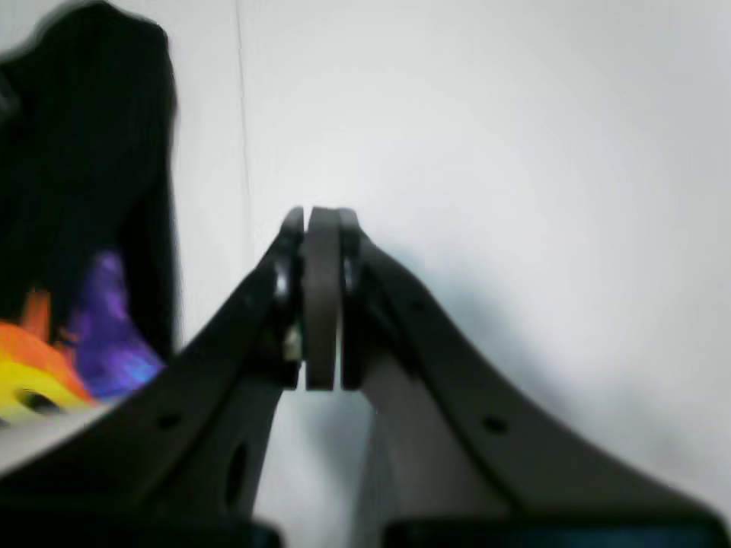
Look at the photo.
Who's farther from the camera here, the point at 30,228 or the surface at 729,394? point at 30,228
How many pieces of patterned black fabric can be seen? Just one.
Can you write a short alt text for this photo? A black gripper points across a plain white surface, with dark, brightly patterned fabric at the left.
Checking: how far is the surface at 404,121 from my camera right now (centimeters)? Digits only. 22.9
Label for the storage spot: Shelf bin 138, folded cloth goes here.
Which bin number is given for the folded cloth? The folded cloth goes in bin 138.
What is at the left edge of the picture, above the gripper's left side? It looks like a piece of black fabric with a purple, orange and yellow design.
